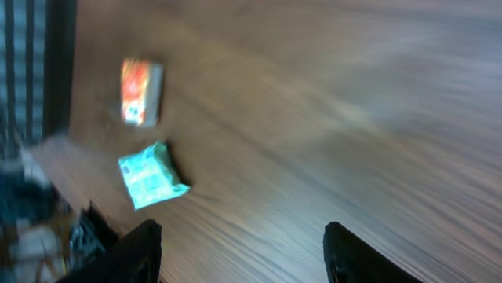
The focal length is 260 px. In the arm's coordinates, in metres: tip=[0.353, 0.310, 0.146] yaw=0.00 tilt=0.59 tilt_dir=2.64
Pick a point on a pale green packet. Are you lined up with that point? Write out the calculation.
Pale green packet: pixel (154, 185)
Spot straight below the gripper: (335, 157)
Error right in the picture ≈ -0.217 m
Error up in the picture ≈ -0.059 m
Picture right, in the arm's axes = (cos(yaw), sin(yaw)) = (cos(0.00), sin(0.00)) = (1.000, 0.000)
Picture up, in the arm's axes = (-sin(yaw), cos(yaw)) = (0.000, 1.000)
Move = error right × picture right + error up × picture up = -0.217 × (1.000, 0.000) + (-0.059) × (0.000, 1.000) = (-0.217, -0.059) m
Goal = tip + move = (0.353, 0.310) + (-0.217, -0.059) = (0.136, 0.251) m
Distance to move = √((-0.217)² + (-0.059)²) = 0.225 m
Lined up (within 0.02 m)? 0.225 ≥ 0.02, so no
